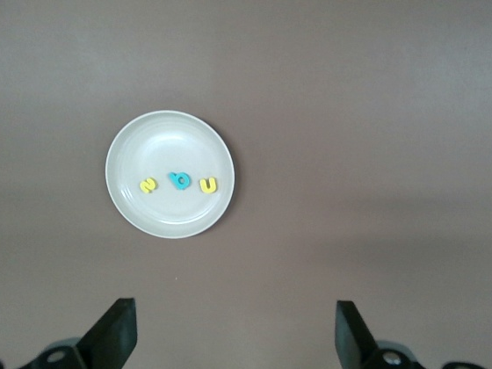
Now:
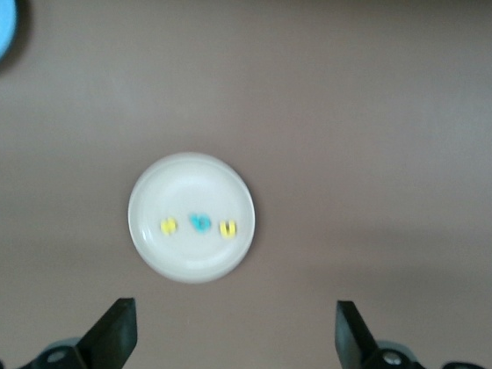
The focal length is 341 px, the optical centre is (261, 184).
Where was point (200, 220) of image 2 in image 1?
[180, 178]
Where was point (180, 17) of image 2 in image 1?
out of view
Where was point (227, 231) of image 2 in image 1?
[208, 187]
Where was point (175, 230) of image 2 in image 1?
[155, 188]
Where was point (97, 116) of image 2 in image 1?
[66, 75]
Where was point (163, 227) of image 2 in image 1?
[143, 187]
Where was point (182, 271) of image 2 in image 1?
[165, 229]
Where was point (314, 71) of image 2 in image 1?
[288, 17]
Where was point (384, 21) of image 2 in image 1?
out of view
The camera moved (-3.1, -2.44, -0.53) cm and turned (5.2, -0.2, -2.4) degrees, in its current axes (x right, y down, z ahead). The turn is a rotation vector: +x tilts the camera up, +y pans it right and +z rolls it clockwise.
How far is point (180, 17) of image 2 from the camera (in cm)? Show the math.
Same point in image 1: out of view, so can't triangulate
Depth by eye ~ 51.8 cm
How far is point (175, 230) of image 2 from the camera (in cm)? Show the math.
Same point in image 1: (155, 188)
Lens distortion: small
With the camera's turn undone = (155, 188) rotated by (-5.2, 0.2, 2.4) degrees = (155, 215)
Disparity in x = 155 - 175 = -20 px
Pixels from centre = 155 - 261 = -106 px
Depth = (focal length * move right - pixels from centre * move ahead) / disparity = (341 * (-3.1) - (-106) * (-0.53)) / (-20) = (-1057.1 - 56.18) / (-20) = -1113.28 / (-20) = 55.7 cm
